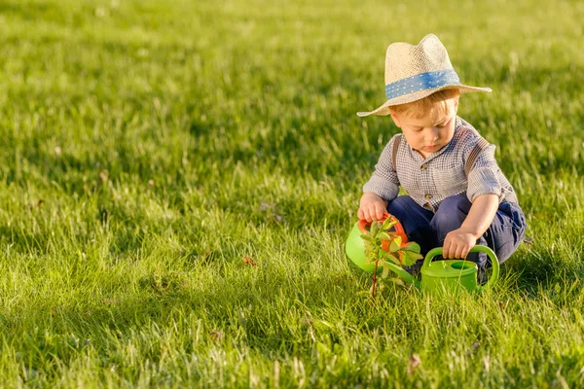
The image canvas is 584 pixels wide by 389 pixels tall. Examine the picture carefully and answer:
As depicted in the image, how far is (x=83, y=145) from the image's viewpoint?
10.8 meters

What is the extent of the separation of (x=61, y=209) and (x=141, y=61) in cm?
833

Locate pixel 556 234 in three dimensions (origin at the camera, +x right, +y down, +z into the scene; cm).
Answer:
(140, 21, 730)

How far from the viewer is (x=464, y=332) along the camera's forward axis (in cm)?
548

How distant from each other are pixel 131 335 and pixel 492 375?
5.03ft

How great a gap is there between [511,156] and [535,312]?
3.97 m

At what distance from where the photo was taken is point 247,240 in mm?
7711

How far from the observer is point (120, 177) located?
9.72 metres

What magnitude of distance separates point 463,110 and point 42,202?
4.38 metres

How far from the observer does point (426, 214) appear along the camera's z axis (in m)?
6.84

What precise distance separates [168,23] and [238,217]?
13.5 m

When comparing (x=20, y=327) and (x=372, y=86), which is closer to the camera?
(x=20, y=327)

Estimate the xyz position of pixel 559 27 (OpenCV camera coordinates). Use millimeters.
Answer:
(4092, -2556, 21057)

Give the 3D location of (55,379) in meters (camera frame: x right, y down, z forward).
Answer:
(-0.88, 0.69, 5.15)

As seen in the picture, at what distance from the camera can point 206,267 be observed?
23.0ft

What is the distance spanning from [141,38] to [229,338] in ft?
45.0

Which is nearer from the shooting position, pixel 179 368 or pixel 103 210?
pixel 179 368

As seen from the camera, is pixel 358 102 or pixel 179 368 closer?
pixel 179 368

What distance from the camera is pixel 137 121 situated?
11.8 m

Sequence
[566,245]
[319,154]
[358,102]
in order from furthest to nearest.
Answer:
1. [358,102]
2. [319,154]
3. [566,245]

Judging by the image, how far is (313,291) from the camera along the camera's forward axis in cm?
633

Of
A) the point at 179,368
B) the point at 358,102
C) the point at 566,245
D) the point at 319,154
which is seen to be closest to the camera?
the point at 179,368

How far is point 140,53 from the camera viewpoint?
56.1ft
